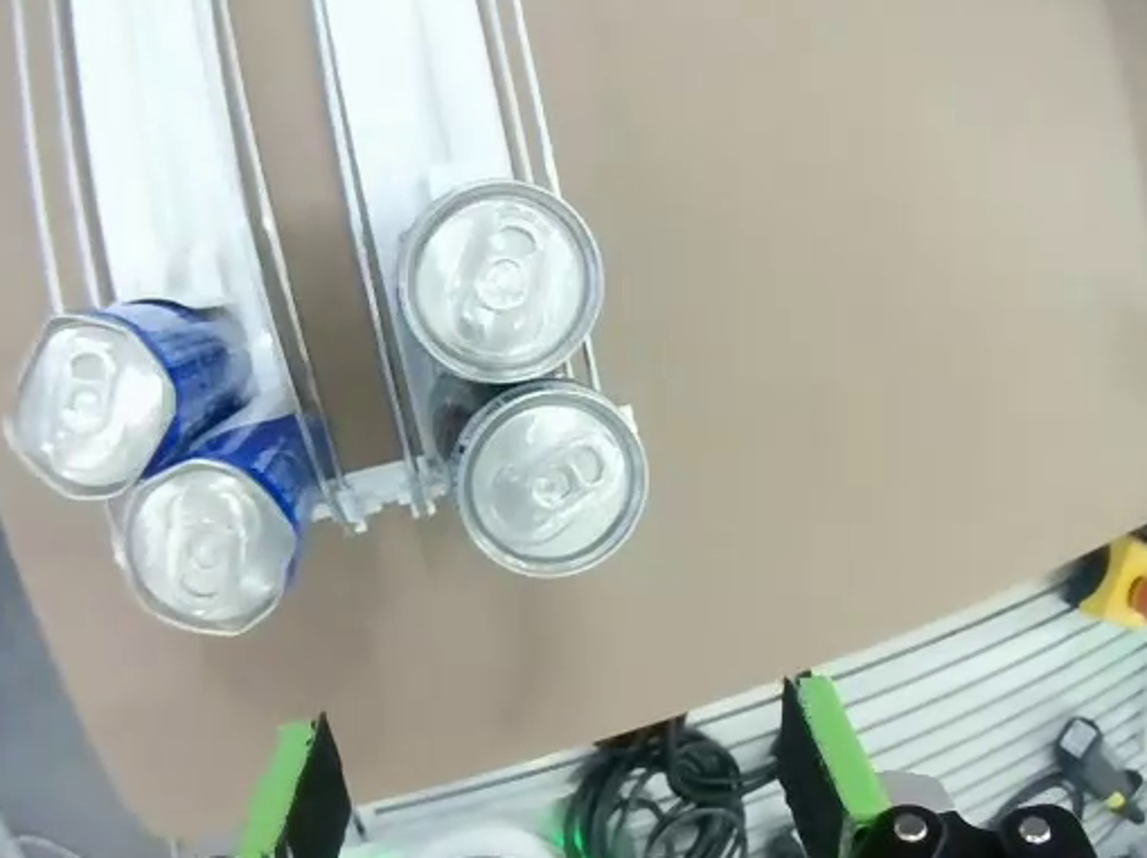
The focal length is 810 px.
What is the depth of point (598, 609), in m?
0.40
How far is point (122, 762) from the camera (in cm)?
37.0
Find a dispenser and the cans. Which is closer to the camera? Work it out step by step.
Dispenser: at (404, 46), depth: about 31.4 cm
Cans: at (496, 282), depth: about 20.7 cm
Comparison: 20.7 < 31.4
Answer: cans
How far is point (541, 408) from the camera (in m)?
0.22
